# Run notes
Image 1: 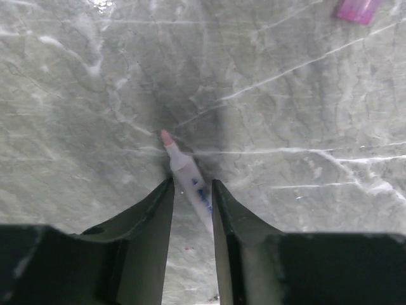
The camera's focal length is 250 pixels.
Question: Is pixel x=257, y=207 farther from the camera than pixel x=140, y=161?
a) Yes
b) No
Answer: a) Yes

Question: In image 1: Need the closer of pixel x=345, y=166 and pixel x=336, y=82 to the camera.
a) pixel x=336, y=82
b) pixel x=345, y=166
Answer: a) pixel x=336, y=82

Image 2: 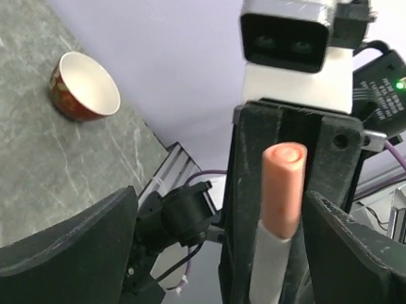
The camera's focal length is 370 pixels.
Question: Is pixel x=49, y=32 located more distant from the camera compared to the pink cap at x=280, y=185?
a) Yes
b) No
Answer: a) Yes

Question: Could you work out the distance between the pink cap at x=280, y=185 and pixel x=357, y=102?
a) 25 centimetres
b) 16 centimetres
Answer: b) 16 centimetres

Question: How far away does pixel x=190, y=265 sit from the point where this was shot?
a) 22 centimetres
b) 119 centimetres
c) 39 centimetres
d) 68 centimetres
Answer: d) 68 centimetres

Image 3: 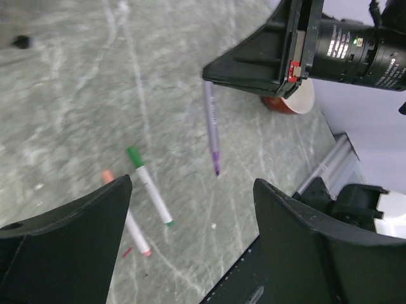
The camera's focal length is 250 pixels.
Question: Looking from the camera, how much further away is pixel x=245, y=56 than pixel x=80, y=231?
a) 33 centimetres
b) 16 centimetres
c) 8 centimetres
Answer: b) 16 centimetres

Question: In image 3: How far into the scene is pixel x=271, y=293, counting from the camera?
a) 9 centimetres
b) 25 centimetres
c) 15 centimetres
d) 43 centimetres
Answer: d) 43 centimetres

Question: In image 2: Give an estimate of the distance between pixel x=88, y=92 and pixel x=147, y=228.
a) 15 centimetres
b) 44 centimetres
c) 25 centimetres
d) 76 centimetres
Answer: c) 25 centimetres

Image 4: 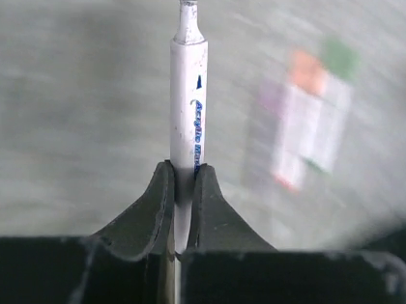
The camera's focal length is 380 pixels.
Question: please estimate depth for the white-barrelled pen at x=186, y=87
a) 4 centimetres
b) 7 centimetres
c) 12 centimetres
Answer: c) 12 centimetres

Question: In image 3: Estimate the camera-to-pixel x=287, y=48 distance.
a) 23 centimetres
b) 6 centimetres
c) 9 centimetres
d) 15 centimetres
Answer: a) 23 centimetres

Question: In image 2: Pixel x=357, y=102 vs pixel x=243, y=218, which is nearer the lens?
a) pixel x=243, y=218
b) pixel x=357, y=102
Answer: a) pixel x=243, y=218

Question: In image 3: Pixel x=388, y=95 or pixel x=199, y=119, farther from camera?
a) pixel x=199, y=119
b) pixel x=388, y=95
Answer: b) pixel x=388, y=95

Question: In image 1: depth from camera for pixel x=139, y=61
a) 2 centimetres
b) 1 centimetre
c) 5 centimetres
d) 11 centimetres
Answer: d) 11 centimetres

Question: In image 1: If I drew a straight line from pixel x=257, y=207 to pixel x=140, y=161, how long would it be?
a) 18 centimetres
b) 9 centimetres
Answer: b) 9 centimetres

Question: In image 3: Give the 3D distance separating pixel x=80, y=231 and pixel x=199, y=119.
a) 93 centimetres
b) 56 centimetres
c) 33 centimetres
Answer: c) 33 centimetres

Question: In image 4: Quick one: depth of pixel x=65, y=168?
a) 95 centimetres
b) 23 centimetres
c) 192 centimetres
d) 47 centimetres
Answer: b) 23 centimetres

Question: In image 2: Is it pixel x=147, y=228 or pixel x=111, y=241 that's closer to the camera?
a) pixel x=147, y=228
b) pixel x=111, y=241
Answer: b) pixel x=111, y=241

